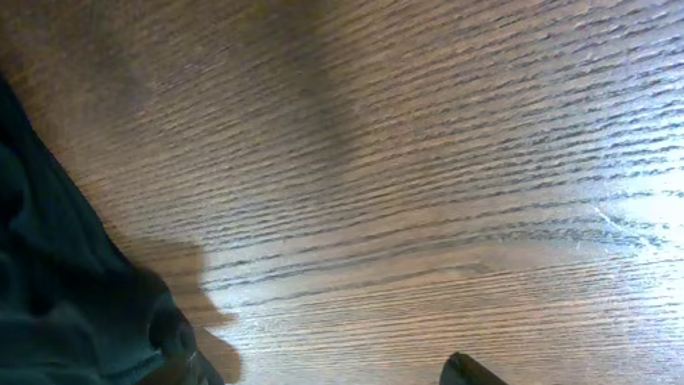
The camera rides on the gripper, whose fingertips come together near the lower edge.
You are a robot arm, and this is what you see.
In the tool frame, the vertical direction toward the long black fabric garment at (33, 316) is down.
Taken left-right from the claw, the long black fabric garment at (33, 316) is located 115mm left.
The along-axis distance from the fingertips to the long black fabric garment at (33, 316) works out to 68mm.
